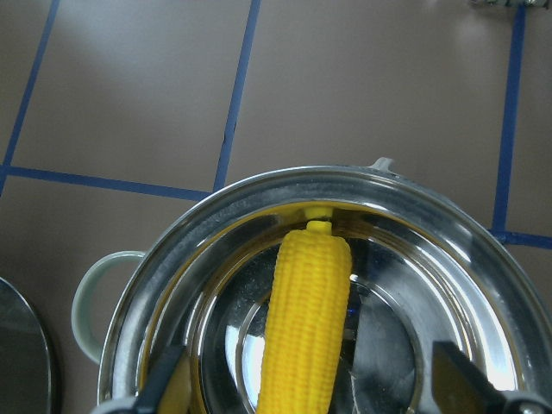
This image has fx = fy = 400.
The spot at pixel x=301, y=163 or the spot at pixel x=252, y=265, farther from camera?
The spot at pixel x=301, y=163.

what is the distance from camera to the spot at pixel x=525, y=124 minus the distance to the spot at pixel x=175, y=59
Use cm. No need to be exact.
-7 cm.

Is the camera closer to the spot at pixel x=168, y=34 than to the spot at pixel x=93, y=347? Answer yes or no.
No.

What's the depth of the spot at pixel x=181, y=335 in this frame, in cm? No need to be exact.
26 cm.

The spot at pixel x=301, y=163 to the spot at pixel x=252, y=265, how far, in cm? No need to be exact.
12 cm.

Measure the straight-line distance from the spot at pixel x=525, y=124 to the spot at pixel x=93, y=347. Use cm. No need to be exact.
37 cm.

